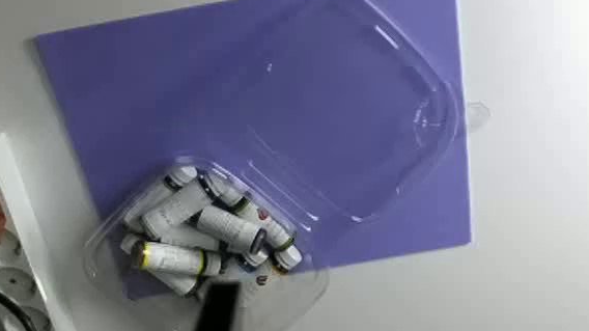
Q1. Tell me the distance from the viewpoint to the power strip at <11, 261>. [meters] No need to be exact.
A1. approx. 0.65 m

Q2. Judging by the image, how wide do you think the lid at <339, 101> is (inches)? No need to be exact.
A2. approx. 7 in

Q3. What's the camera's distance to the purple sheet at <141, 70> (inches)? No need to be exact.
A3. approx. 24 in

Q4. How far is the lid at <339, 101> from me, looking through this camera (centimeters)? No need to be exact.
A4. approx. 63 cm

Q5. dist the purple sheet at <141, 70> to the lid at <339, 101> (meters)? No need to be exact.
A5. approx. 0.16 m

